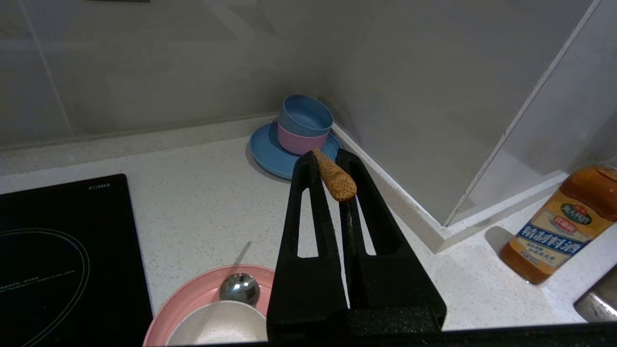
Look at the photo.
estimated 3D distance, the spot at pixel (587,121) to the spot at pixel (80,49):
83 centimetres
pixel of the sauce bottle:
(555,232)
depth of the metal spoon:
40 centimetres
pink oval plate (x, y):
(193,294)
